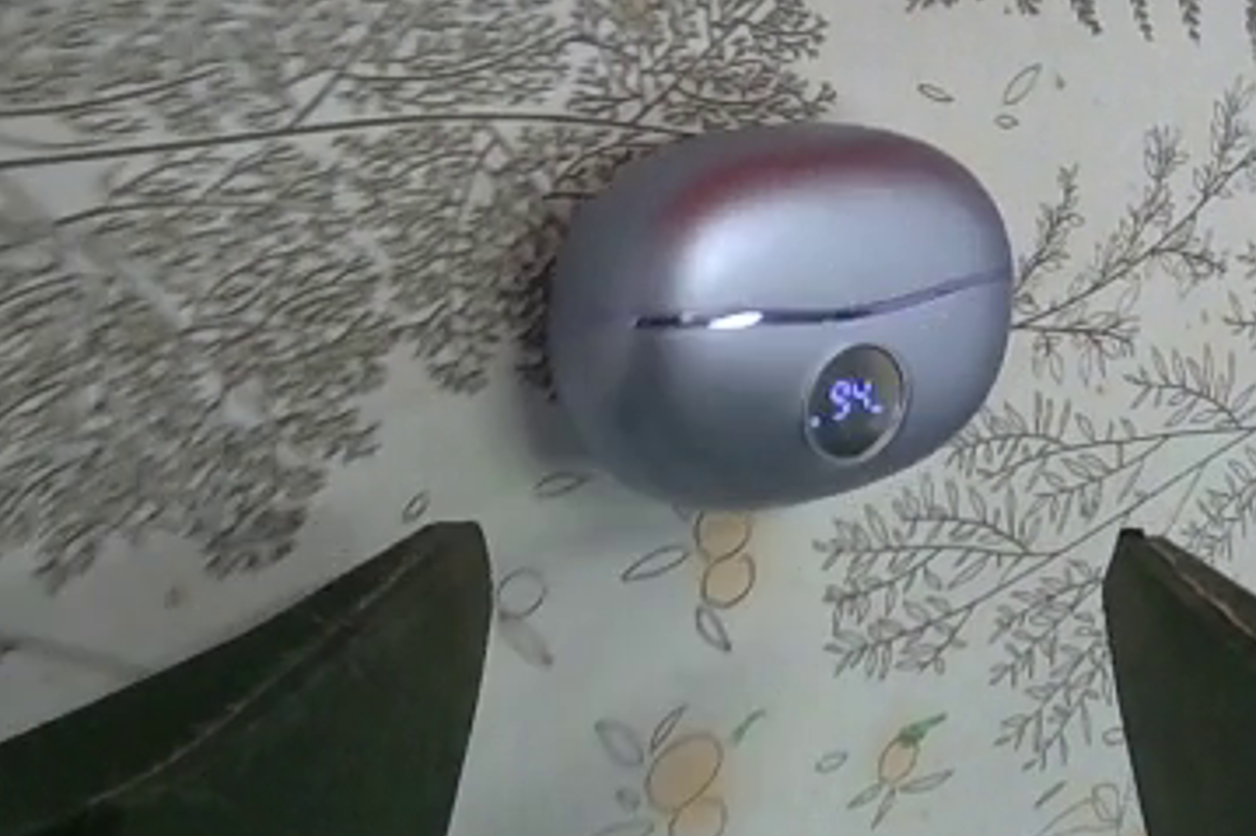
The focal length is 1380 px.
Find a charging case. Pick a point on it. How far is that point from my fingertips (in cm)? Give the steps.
Where the fingertips would meet: pixel (796, 563), depth ≈ 14.9 cm
Charging case: pixel (778, 299), depth ≈ 15.6 cm
Ahead = object depth - fingertip depth = 15.6 - 14.9 = 0.7 cm
Right of the fingertips ≈ -0.2 cm
Down from the fingertips ≈ -2.9 cm
Total distance = √(ahead² + right² + down²) = √(0.7² + (-0.2)² + (-2.9)²) = 3.0 cm
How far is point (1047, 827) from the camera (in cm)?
25.6
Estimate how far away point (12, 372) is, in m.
0.137
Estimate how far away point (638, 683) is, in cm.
19.2
